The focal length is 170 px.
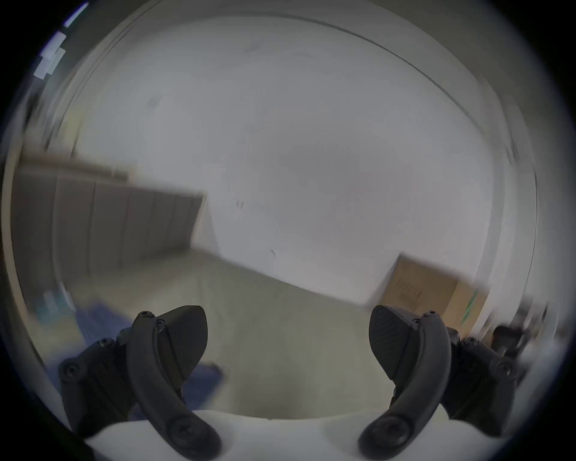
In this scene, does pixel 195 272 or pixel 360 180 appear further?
pixel 360 180

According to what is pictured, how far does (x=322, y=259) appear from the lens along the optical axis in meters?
1.139

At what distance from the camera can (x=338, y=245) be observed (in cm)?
112.6

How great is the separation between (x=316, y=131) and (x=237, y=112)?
624 millimetres

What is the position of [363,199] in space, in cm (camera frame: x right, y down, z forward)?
(51.6, -22.1, 108.9)

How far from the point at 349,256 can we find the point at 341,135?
33.61 inches

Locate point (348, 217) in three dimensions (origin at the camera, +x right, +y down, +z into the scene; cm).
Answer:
(40.9, -9.5, 110.5)

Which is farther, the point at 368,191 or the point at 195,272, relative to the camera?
the point at 368,191

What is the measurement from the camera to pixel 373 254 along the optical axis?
112.1 centimetres

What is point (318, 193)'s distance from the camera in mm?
1101

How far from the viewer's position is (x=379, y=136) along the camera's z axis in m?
1.032

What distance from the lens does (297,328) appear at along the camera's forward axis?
2.072ft

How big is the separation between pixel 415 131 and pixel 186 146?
188.9 cm

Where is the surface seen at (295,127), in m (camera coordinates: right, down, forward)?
(0.050, -0.730, 1.063)

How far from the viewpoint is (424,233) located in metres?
1.082

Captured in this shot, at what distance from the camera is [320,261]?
1.141 m

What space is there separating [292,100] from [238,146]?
541mm

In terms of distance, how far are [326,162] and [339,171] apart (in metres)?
0.105

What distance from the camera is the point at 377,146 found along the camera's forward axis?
104.3 centimetres

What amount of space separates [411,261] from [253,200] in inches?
47.00
